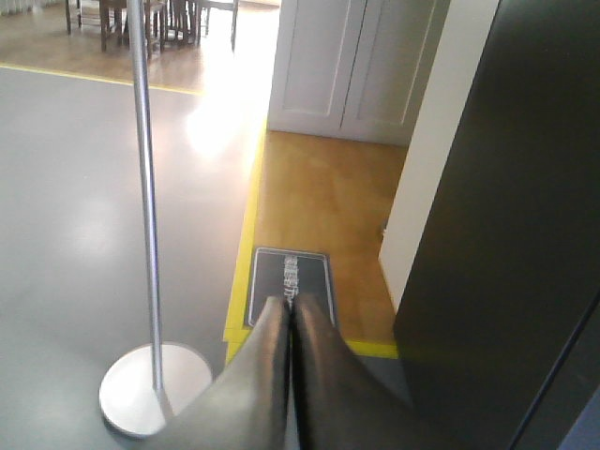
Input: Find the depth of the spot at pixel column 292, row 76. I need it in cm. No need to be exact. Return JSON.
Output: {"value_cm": 277}
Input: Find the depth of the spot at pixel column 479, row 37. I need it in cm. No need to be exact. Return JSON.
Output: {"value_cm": 119}
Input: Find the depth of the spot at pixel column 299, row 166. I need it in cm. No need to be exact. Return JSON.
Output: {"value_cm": 250}
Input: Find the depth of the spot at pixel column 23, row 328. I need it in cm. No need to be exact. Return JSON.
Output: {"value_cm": 136}
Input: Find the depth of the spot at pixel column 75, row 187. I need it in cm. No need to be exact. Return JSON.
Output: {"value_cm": 208}
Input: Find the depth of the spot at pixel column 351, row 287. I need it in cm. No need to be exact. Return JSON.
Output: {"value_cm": 167}
